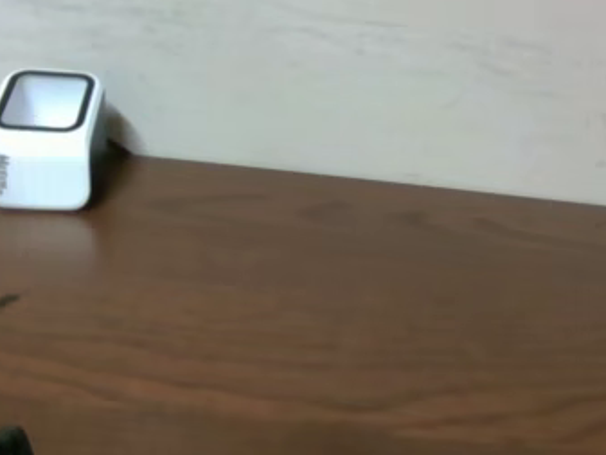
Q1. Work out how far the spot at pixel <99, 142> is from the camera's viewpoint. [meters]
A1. roughly 0.529 meters

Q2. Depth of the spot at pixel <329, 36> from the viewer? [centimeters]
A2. roughly 55.1 centimeters

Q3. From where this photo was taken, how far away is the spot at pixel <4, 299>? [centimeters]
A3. roughly 38.3 centimeters

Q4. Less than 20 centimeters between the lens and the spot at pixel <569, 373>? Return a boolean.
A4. false

